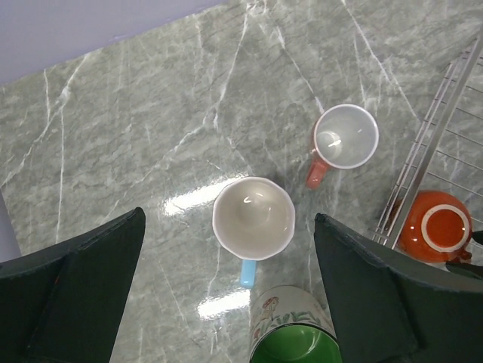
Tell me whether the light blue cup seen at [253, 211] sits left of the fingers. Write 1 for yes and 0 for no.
0
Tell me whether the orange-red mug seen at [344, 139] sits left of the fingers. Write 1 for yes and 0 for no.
0
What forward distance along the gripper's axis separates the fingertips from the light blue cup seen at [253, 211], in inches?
3.6 inches
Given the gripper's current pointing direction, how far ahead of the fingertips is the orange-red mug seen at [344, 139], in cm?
20.3 centimetres
